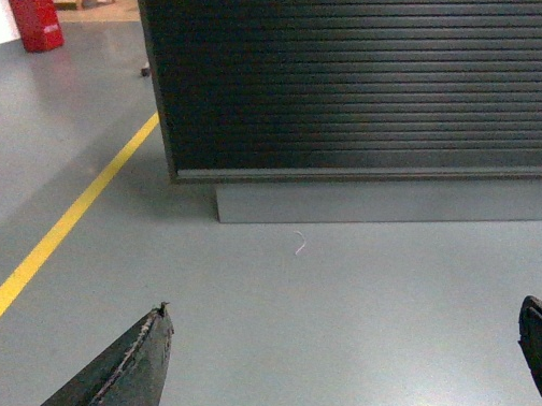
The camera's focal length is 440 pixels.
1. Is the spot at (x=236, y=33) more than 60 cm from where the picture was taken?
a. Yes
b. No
a.
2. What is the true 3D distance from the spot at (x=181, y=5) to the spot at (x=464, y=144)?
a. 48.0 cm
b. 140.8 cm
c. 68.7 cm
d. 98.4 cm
c.
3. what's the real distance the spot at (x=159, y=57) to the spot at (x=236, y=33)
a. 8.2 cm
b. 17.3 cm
b.
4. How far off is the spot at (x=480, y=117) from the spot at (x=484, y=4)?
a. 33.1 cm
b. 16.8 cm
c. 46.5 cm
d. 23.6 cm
d.
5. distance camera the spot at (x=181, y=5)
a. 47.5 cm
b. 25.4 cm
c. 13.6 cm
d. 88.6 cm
d.
